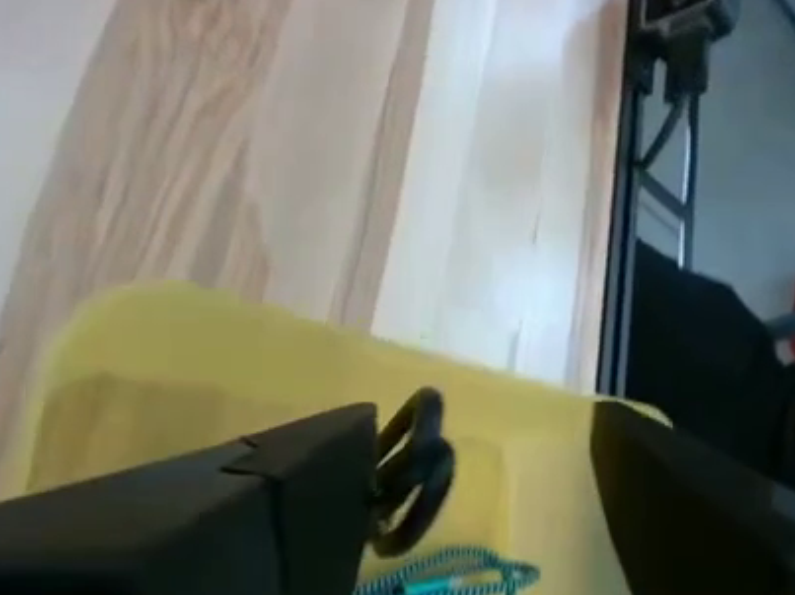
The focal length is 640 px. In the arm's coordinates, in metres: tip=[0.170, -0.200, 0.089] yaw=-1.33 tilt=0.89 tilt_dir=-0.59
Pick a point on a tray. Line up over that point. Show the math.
Tray: pixel (164, 387)
Where the gripper would land: (224, 441)
Offset right in the picture ~ -0.018 m
Offset up in the picture ~ 0.015 m
Picture right, in the arm's axes = (cos(yaw), sin(yaw)) = (cos(-1.33), sin(-1.33)) = (0.238, -0.971)
Picture up, in the arm's axes = (-sin(yaw), cos(yaw)) = (0.971, 0.238)
Move = offset right * picture right + offset up * picture up = -0.018 * (0.238, -0.971) + 0.015 * (0.971, 0.238) = (0.010, 0.021) m
Goal = tip + move = (0.170, -0.200) + (0.010, 0.021) = (0.180, -0.179) m
Length of the move = sqrt(0.010**2 + 0.021**2) = 0.023 m
Already lined up (within 0.02 m)? 0.023 >= 0.02, so no
